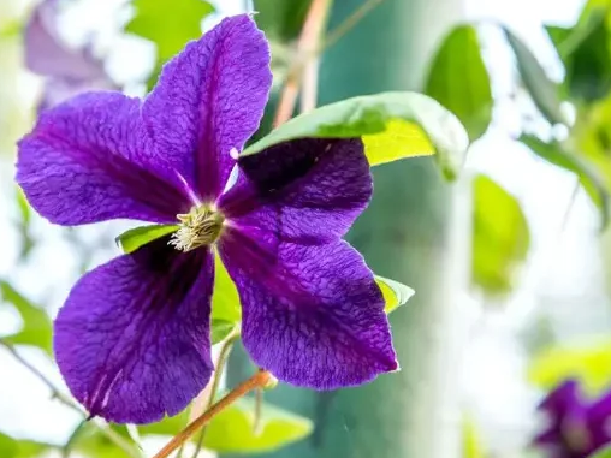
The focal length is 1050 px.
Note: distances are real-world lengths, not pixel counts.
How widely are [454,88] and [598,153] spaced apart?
138 mm

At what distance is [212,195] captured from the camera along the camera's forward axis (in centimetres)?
25

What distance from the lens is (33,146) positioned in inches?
9.5

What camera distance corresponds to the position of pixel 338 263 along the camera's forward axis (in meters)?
0.23

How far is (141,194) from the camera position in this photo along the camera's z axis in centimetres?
26

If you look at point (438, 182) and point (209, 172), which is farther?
point (438, 182)

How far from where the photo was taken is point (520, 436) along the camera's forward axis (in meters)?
0.76

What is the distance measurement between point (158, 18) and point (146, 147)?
6.6 inches

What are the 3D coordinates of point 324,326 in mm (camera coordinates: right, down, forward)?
(4, 21, 229)

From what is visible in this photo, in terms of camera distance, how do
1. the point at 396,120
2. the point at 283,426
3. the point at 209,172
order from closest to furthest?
the point at 396,120 < the point at 209,172 < the point at 283,426

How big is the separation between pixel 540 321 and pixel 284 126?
101cm

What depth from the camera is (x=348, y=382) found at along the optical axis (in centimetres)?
22

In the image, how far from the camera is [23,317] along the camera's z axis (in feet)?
1.22

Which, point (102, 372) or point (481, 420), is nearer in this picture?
point (102, 372)

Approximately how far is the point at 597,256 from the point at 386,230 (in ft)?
5.27

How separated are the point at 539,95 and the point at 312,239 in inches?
6.9

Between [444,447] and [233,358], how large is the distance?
0.08 m

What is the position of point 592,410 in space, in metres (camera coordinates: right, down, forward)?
(0.16, 0.10, 0.61)

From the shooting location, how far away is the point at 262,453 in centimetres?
37

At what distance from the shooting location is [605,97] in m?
0.44

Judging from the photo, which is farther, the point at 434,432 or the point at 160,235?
the point at 434,432

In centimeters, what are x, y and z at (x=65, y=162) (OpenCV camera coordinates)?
(-6, -2, 24)

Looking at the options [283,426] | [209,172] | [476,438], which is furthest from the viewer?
[476,438]
